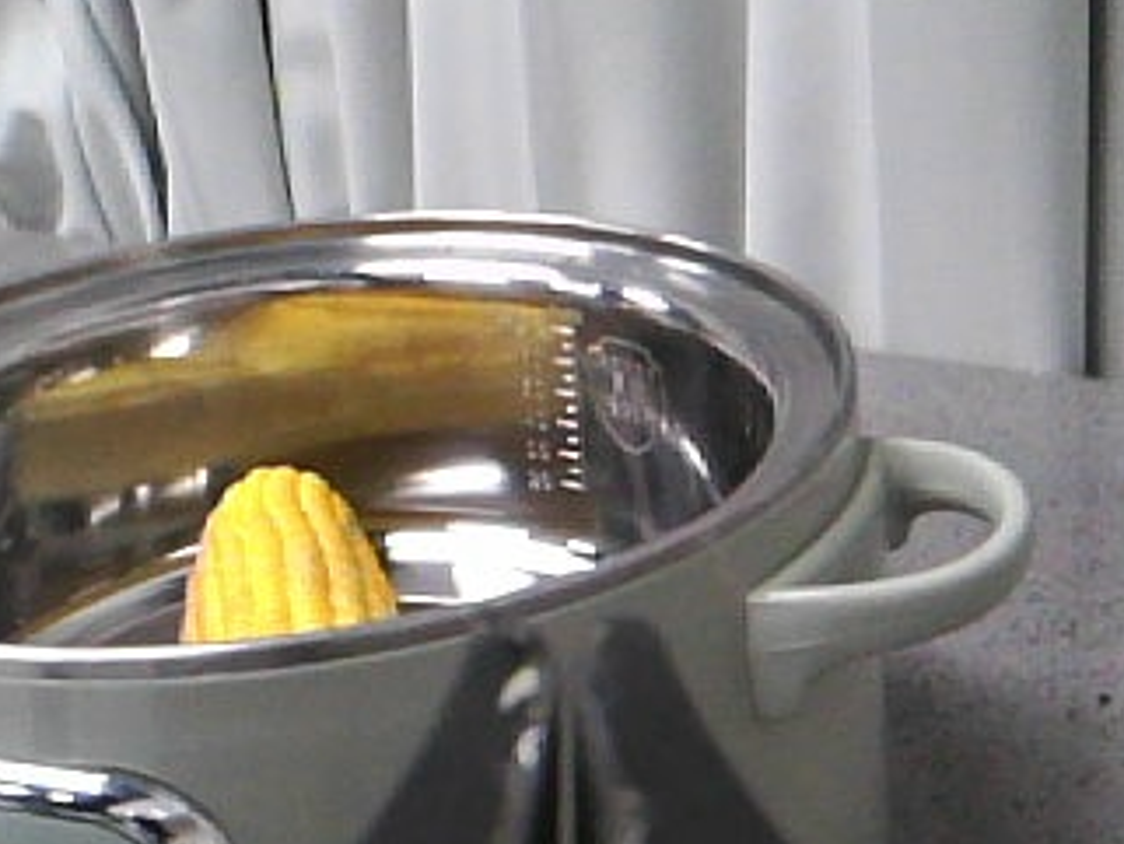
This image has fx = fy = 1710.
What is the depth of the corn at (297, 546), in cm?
38.7
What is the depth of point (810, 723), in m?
0.306
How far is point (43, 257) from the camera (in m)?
0.933
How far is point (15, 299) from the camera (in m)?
0.446
